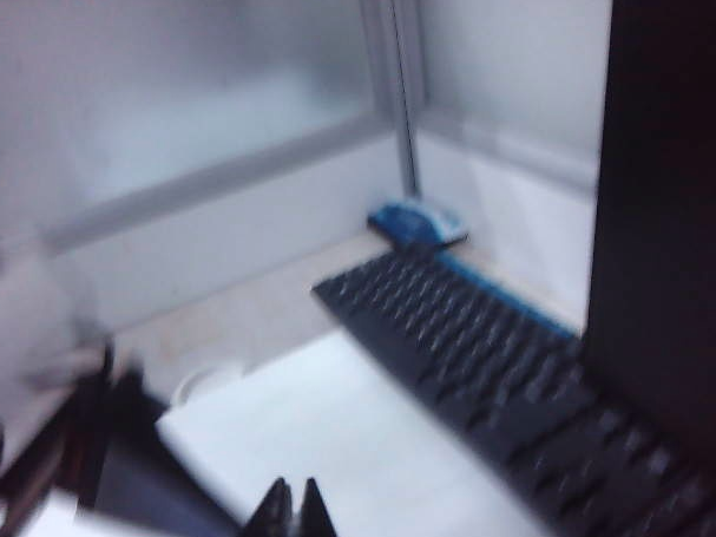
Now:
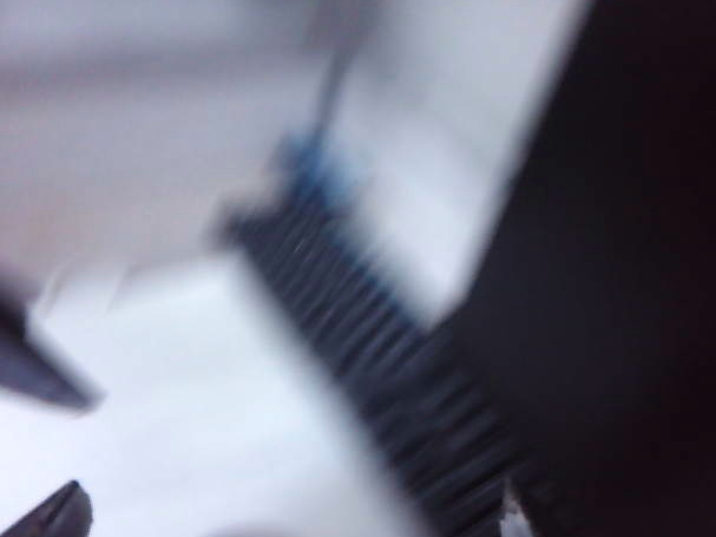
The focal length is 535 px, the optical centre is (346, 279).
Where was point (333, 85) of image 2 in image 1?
[412, 137]
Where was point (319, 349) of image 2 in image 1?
[443, 405]
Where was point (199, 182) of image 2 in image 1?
[303, 261]
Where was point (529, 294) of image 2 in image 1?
[670, 283]
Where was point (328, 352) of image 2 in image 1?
[454, 406]
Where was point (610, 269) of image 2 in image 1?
out of view
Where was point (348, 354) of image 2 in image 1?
[477, 405]
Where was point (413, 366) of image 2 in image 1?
[558, 406]
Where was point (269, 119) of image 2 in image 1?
[357, 186]
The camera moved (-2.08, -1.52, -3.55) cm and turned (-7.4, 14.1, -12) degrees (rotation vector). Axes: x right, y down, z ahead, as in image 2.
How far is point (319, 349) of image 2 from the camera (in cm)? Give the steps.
Match in image 1: (443, 405)
Lens distortion: small
Without the rotation = (443, 405) rotated by (7.4, -14.1, 12) degrees = (290, 336)
Disparity in x = 290 - 319 = -29 px
Pixels from centre = 290 - 346 = -56 px
Depth = (focal length × move right - pixels from centre × move ahead) / disparity = (535 × (-2.08) - (-56) × (-3.55)) / (-29) = (-1112.8 - 198.8) / (-29) = -1311.6 / (-29) = 45.2 cm
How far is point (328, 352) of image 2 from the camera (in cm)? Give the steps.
Match in image 1: (454, 406)
Lens distortion: small
Without the rotation = (454, 406) rotated by (7.4, -14.1, 12) degrees = (300, 339)
Disparity in x = 300 - 328 = -28 px
Pixels from centre = 300 - 346 = -46 px
Depth = (focal length × move right - pixels from centre × move ahead) / disparity = (535 × (-2.08) - (-46) × (-3.55)) / (-28) = (-1112.8 - 163.3) / (-28) = -1276.1 / (-28) = 45.6 cm
